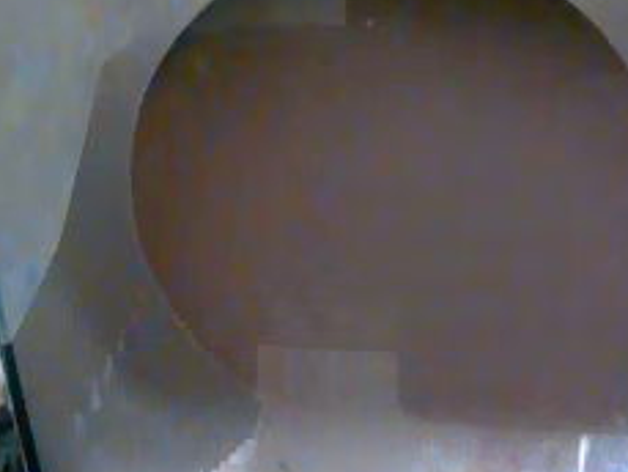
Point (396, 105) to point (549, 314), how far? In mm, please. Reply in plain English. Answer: distance from point (396, 105) to point (549, 314) is roughly 24 mm
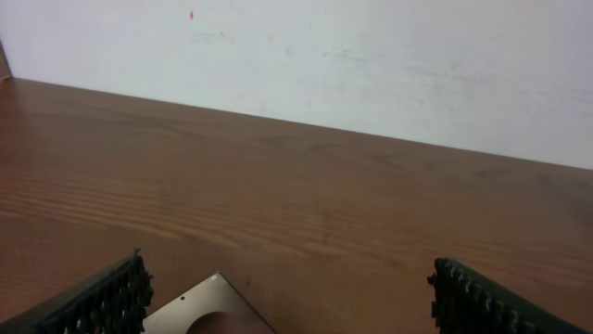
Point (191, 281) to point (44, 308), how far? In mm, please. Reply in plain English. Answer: distance from point (191, 281) to point (44, 308) is roughly 226 mm
